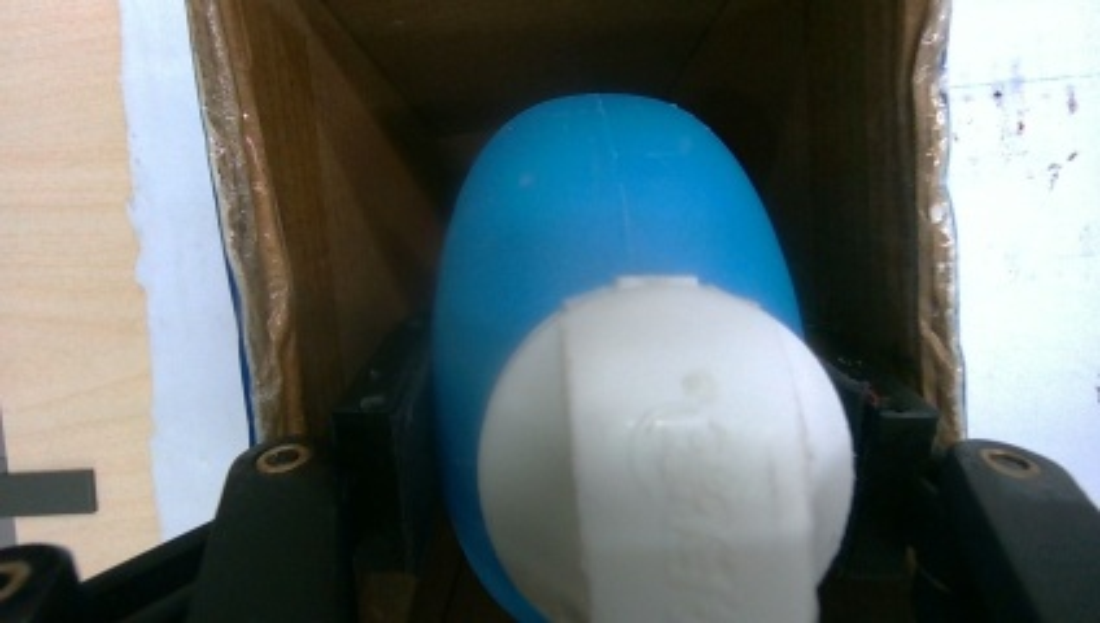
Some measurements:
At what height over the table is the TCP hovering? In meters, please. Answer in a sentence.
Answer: I'd estimate 0.136 m.
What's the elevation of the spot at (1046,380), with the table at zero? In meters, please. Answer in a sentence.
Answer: It's 0.000 m up.
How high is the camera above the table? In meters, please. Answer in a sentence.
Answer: The camera is at 0.249 m.
